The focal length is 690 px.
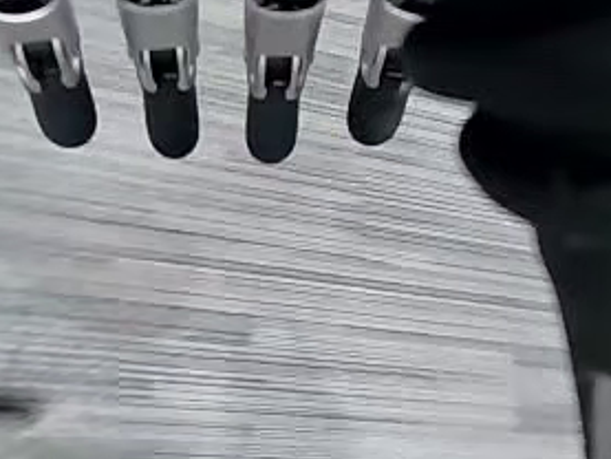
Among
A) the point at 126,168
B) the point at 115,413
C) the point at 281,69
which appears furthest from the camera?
the point at 126,168

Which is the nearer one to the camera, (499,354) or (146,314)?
(146,314)

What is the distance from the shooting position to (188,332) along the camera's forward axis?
0.639 m

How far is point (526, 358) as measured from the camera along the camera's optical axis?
0.788 m

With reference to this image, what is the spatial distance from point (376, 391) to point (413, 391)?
45 mm

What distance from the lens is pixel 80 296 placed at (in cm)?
60.9

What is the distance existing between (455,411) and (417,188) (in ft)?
0.820

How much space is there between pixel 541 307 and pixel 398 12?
74.9 cm

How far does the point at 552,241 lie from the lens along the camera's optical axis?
0.069m

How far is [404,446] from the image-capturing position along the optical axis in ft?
2.287

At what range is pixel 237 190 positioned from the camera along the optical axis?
2.291 feet

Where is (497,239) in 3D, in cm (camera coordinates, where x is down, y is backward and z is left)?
(1.3, -81.5, -22.2)

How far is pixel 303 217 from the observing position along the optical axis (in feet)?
2.366

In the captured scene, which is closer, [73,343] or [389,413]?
[73,343]

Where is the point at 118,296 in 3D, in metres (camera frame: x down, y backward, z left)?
(0.062, -0.622, 0.173)

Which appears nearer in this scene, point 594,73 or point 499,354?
point 594,73

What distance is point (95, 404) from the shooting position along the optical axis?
588mm

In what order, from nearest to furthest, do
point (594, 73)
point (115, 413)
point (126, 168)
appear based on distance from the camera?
point (594, 73), point (115, 413), point (126, 168)

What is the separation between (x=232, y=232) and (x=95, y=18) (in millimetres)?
246

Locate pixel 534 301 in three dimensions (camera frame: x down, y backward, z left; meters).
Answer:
(0.085, -0.815, -0.267)

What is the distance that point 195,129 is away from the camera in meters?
0.208

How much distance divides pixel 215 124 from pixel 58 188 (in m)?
0.171

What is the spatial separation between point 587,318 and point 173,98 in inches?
5.61
